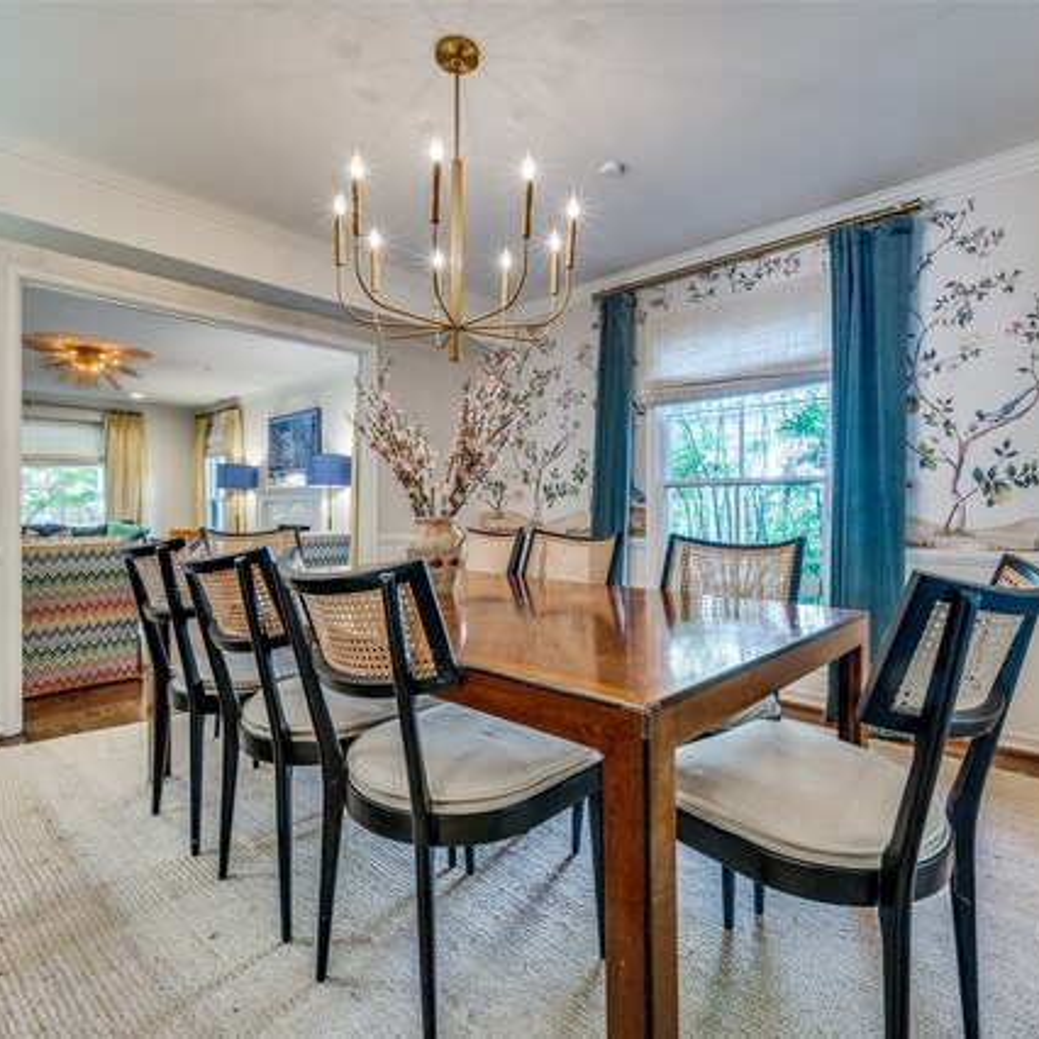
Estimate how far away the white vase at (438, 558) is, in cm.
200.8
